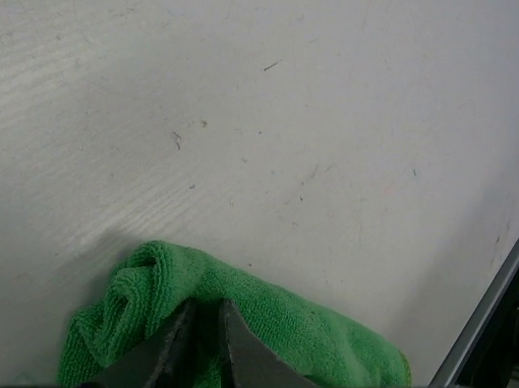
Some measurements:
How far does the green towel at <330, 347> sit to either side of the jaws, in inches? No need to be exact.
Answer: 2 in to the right
